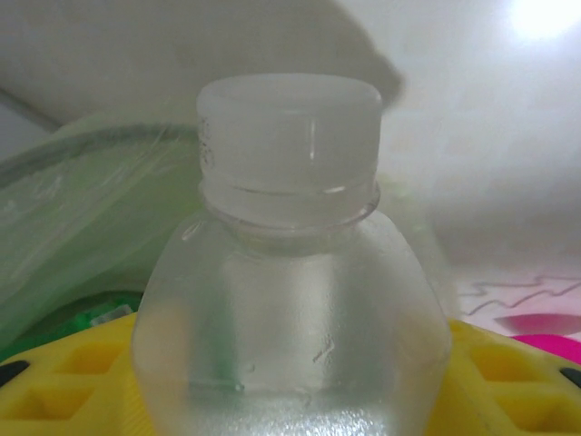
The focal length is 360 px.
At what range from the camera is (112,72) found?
33.2cm

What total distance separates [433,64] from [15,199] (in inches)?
10.12

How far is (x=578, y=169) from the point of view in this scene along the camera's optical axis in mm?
288

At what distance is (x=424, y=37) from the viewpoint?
238mm

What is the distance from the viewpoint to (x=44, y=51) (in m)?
0.333

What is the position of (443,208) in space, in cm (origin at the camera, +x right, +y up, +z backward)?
(15.9, 0.8, -36.6)

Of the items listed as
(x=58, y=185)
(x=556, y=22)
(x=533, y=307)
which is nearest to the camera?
(x=58, y=185)

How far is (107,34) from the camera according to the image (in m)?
0.300

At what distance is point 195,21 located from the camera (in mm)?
271

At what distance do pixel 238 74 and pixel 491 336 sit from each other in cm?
28.1

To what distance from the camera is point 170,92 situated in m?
0.332

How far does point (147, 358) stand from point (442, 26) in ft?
0.841

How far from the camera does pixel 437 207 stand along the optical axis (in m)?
0.368

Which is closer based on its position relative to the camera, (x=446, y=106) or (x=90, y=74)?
(x=446, y=106)

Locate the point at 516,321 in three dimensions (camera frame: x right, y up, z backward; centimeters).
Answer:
(33.3, -15.4, -51.6)

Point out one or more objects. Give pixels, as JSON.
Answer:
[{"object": "clear bottle", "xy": [290, 291]}]

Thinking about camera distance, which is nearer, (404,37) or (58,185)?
(58,185)

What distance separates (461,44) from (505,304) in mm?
391
